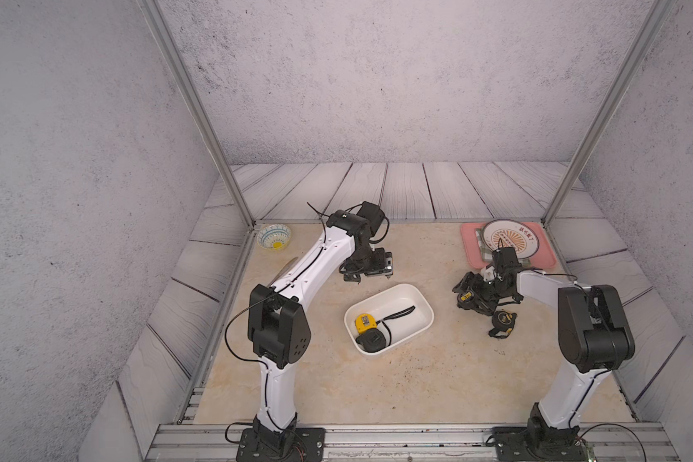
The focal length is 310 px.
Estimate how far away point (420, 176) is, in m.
1.12
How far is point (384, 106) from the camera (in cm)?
94.2
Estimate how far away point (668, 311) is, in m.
0.76
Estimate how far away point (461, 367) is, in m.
0.87
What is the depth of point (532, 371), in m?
0.86
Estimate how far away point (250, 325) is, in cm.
53.5
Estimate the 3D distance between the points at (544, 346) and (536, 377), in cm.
9.8
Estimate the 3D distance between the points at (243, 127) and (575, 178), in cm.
112.1
